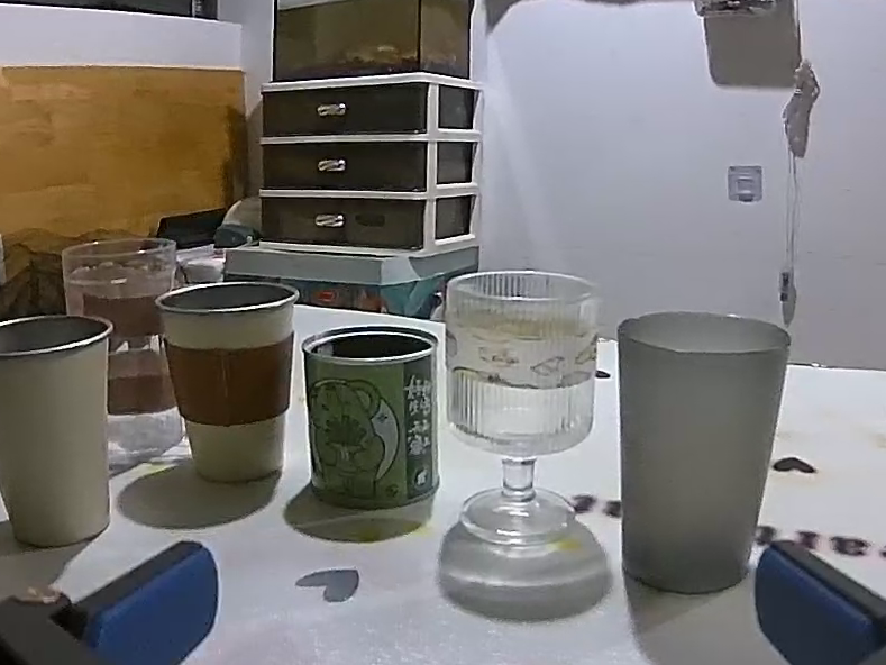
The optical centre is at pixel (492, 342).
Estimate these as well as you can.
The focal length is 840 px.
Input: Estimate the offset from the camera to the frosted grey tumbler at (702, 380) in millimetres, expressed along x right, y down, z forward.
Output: (81, 14, 323)
